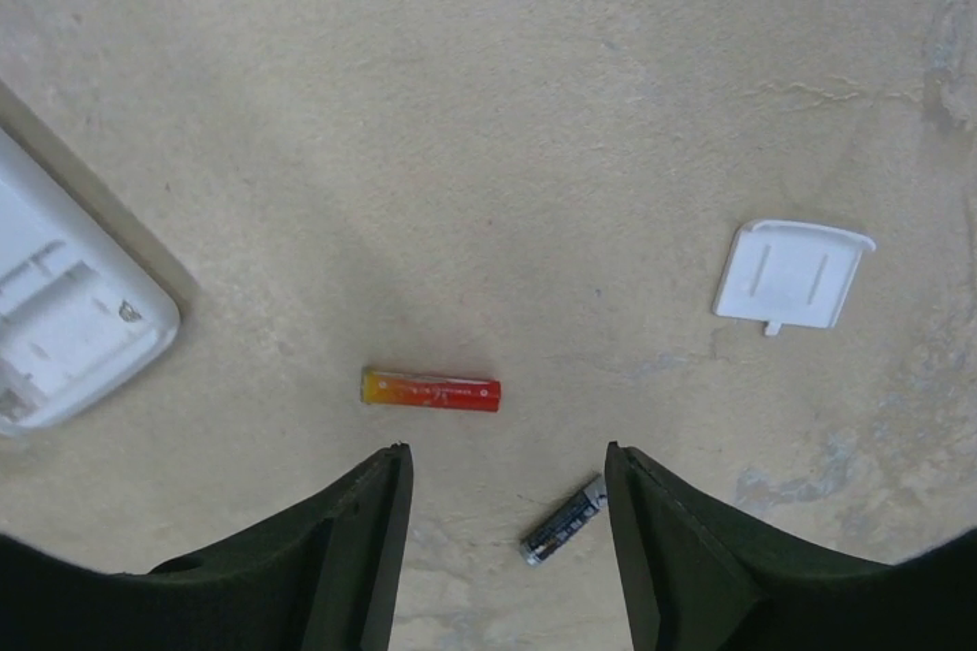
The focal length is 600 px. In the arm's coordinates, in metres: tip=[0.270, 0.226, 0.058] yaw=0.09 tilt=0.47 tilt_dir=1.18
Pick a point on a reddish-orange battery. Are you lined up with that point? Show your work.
Reddish-orange battery: pixel (387, 389)
Spot straight below the gripper: (477, 364)
Error right in the image: about -0.028 m
Error up in the image: about -0.001 m
Image right, in the arm's axes = (cos(yaw), sin(yaw)) = (cos(0.09), sin(0.09)) = (0.996, 0.090)
Image up, in the arm's axes = (-sin(yaw), cos(yaw)) = (-0.090, 0.996)
Move = error right * image right + error up * image up = -0.028 * (0.996, 0.090) + (-0.001) * (-0.090, 0.996) = (-0.028, -0.004) m
Target = tip + move = (0.270, 0.226) + (-0.028, -0.004) = (0.242, 0.222) m
Distance to move = sqrt((-0.028)^2 + (-0.004)^2) = 0.028 m
Lined up (within 0.02 m)? 0.028 >= 0.02, so no
